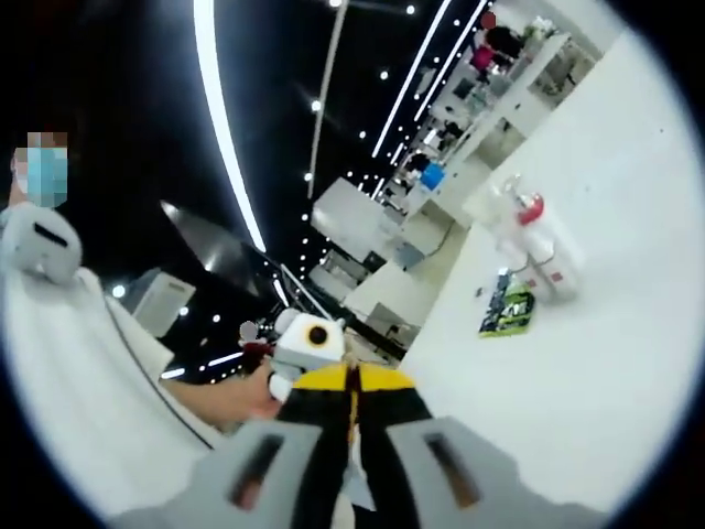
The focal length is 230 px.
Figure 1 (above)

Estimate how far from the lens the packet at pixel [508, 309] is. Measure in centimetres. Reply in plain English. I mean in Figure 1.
Approximately 31 cm.
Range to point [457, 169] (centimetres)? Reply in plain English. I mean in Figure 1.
Estimated at 234 cm.
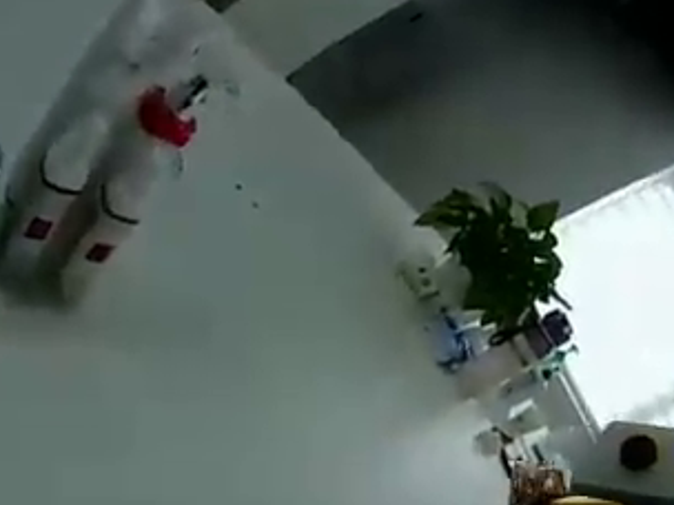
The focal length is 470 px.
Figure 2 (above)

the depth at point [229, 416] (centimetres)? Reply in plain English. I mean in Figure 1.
Around 25 cm.
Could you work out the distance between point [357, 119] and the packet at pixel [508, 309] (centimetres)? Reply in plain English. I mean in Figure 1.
Around 459 cm, point to point.
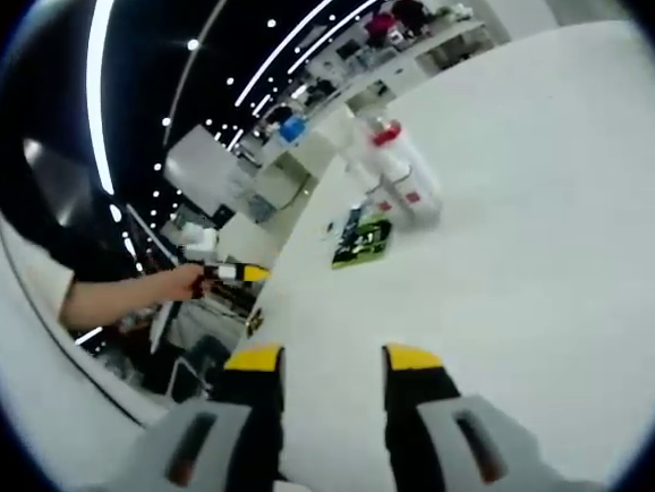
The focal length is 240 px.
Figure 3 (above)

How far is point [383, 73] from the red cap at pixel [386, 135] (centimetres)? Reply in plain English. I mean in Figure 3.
Around 248 cm.
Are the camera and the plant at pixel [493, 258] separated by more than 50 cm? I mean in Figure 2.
Yes
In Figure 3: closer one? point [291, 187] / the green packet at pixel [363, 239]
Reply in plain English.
Looks like the green packet at pixel [363, 239].
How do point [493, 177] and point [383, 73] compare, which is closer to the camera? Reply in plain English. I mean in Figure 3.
It looks like point [493, 177] is nearer.
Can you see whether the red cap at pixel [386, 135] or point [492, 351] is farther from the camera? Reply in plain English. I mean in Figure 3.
Probably the red cap at pixel [386, 135].
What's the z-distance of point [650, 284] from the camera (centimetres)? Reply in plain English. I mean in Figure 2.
Close to 204 cm.
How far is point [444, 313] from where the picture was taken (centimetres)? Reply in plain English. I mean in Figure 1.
The depth is 54 cm.
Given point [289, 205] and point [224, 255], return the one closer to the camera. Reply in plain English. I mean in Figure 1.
The nearer one is point [224, 255].
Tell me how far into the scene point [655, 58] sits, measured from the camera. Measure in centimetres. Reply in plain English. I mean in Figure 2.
Roughly 238 cm.
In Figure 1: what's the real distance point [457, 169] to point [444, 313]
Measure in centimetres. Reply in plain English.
Approximately 237 cm.
